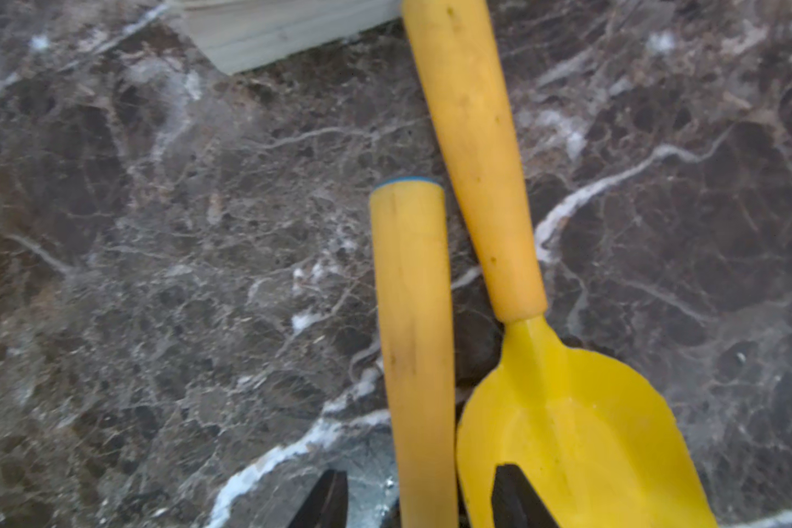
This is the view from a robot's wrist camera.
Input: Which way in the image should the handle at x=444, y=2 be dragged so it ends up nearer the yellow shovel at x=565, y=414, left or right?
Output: right
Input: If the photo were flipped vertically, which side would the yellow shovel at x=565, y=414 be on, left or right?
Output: right
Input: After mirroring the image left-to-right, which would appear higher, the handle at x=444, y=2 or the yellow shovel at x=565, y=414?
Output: the handle
